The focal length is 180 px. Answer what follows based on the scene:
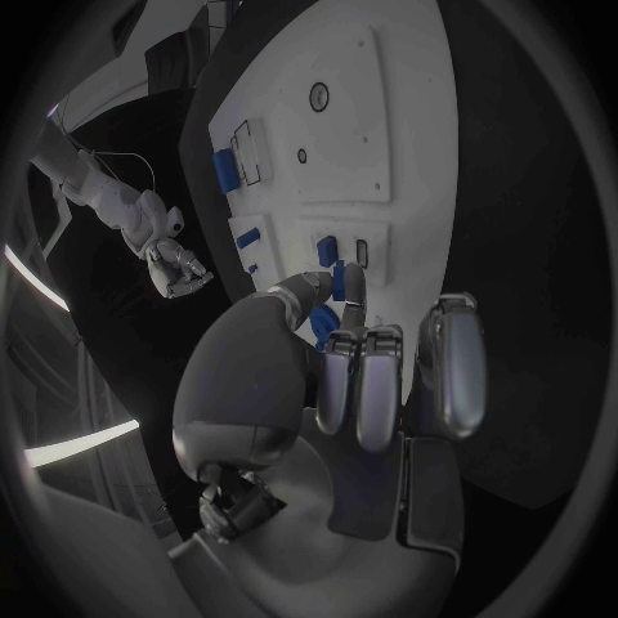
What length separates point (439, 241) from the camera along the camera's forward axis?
0.106m

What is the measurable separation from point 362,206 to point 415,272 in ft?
0.213

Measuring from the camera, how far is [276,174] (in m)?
0.190

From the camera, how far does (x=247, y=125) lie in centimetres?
15.4

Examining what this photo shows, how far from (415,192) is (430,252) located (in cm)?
4.0

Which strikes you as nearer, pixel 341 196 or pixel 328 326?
pixel 341 196

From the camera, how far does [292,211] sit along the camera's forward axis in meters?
0.203

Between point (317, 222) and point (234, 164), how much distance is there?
0.599 ft

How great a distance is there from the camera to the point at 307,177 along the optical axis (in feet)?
0.508

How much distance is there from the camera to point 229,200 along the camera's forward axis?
0.305m

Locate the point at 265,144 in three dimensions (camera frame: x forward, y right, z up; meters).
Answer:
(0.174, -0.056, 0.164)

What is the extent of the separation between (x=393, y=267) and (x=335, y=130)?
0.107 m

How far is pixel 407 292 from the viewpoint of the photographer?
0.147 m

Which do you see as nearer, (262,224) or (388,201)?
(388,201)

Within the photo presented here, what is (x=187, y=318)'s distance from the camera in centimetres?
112.3

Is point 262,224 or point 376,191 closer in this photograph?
point 376,191

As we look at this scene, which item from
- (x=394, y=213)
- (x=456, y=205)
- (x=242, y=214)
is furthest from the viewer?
(x=242, y=214)

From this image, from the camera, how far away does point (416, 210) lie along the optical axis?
0.109 m

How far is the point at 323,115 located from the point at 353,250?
0.102m

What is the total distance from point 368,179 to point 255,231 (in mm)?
190

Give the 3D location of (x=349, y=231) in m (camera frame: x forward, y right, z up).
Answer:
(0.153, 0.036, 0.059)

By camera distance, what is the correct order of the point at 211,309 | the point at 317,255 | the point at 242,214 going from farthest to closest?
the point at 211,309 → the point at 242,214 → the point at 317,255

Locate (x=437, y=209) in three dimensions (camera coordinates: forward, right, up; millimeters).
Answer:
(97, 90, 58)
